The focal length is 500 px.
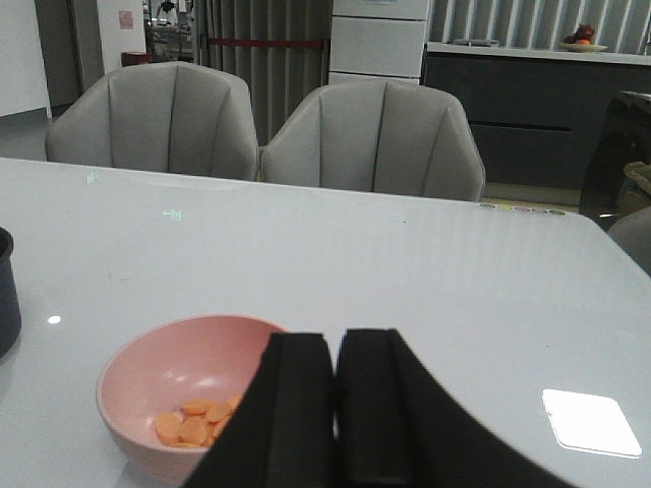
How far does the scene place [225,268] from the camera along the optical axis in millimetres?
590

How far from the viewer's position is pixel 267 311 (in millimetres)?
506

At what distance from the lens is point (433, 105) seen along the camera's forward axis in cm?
111.2

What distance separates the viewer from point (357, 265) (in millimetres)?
614

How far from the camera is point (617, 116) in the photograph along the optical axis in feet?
6.374

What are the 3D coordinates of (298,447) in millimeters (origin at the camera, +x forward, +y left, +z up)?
(81, 4, -35)

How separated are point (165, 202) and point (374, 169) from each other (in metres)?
0.539

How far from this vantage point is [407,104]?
3.723ft

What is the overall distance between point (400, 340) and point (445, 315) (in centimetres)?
42.9

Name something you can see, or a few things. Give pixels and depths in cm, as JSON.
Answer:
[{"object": "ham", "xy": [194, 421], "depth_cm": 34.5}, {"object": "bowl", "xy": [154, 371], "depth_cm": 36.0}]

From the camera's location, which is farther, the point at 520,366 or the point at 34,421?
the point at 520,366

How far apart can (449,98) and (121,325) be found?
0.896 metres

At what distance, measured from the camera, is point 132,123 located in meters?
1.206

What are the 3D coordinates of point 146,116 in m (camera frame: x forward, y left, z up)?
(1.212, 0.423, 0.279)

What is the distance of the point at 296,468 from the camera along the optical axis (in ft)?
0.252

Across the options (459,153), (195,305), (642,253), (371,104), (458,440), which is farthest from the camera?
(371,104)

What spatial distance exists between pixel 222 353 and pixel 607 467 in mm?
284

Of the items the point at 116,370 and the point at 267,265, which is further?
the point at 267,265
